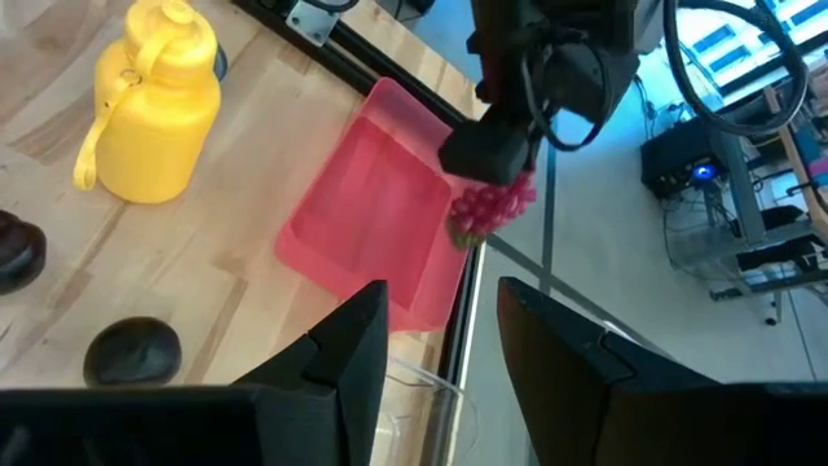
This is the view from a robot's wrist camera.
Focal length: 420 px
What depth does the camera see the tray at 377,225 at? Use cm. Approximately 50.2cm.
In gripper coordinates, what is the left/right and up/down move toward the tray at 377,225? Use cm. Move 5.3cm left and 11.6cm down.
